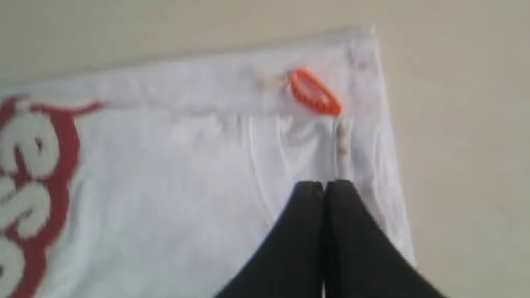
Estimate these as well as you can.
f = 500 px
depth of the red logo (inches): 15
